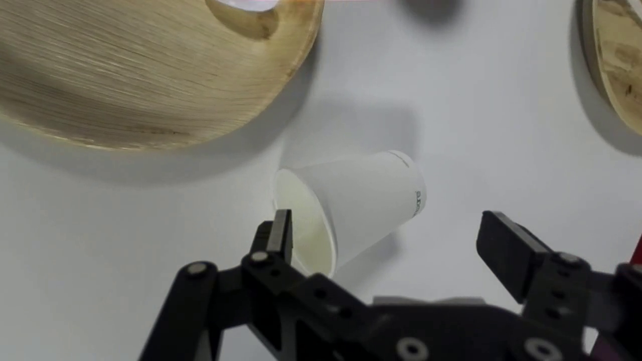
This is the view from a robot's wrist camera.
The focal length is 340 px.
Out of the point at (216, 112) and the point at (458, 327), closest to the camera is the point at (458, 327).
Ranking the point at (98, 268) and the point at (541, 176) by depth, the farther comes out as the point at (541, 176).
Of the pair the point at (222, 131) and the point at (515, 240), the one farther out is the point at (222, 131).
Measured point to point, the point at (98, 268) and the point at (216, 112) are 12.5 centimetres apart.
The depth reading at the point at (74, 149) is 21.6 centimetres.
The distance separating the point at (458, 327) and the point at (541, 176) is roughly 33.6 centimetres.
